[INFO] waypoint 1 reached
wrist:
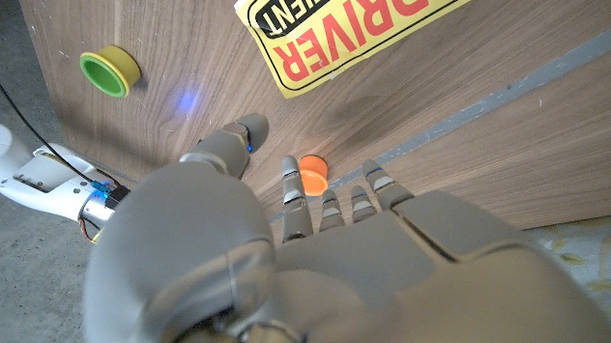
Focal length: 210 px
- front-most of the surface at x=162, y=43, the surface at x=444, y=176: the surface at x=162, y=43
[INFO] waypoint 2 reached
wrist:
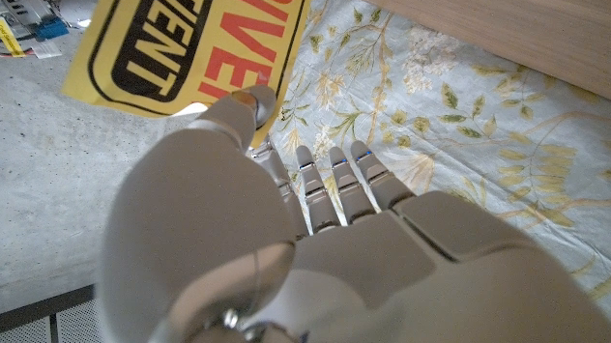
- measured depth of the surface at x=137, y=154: 88 cm
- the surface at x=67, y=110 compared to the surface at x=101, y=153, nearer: the surface at x=67, y=110
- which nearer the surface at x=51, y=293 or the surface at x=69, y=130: the surface at x=69, y=130
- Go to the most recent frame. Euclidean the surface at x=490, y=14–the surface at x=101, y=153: 113 cm
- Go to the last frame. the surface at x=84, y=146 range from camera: 74 cm
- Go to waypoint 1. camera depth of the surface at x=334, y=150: 33 cm
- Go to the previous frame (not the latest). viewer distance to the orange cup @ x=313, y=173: 32 cm
